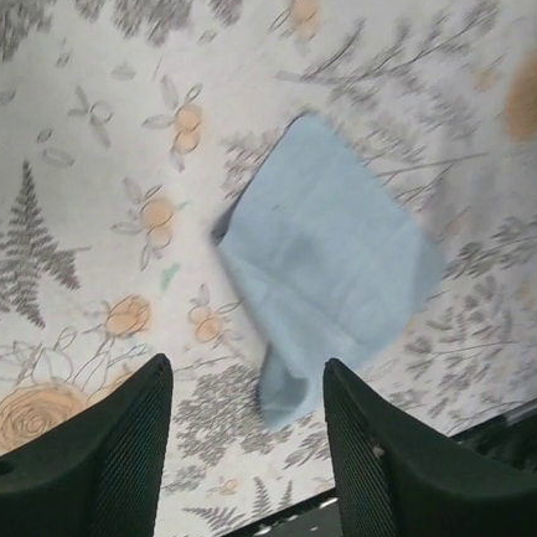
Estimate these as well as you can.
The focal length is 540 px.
Tell me which way, left or right, the TCP should go for the light blue cloth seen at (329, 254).
Answer:
Right.
What forward advance puts the fingertips level with the light blue cloth in cm?
Answer:
~9.9 cm.
